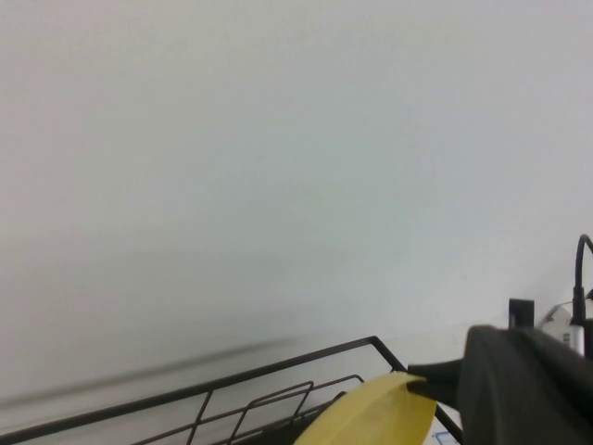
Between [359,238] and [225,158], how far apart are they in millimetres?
194

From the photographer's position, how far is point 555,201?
720 millimetres

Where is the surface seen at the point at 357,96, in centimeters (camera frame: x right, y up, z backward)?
(5.3, 11.5, -46.8)

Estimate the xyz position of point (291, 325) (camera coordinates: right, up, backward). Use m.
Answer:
(-0.002, -0.099, -0.609)

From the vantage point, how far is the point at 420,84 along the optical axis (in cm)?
49.4

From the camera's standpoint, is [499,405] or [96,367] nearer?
[499,405]

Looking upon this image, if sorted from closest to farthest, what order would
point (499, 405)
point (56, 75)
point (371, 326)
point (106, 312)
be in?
point (499, 405), point (56, 75), point (106, 312), point (371, 326)

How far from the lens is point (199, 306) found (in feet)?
1.709

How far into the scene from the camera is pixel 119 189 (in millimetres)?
408

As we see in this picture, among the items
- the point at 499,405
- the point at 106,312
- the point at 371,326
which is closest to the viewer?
the point at 499,405

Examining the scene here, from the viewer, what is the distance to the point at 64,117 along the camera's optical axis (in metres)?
0.360

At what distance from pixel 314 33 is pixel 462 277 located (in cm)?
41.8

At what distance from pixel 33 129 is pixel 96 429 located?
0.317 metres

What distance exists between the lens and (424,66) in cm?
48.4

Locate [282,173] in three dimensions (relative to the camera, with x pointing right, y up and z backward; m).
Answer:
(-0.009, 0.052, -0.476)

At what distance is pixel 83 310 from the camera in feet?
1.497

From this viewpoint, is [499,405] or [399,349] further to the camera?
[399,349]

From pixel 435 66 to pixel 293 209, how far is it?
0.572 ft

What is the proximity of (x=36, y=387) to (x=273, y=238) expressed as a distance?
9.43 inches

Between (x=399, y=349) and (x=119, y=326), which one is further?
(x=399, y=349)

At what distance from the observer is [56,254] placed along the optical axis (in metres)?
0.412

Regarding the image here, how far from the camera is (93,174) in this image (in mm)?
392

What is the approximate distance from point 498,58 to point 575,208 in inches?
12.79
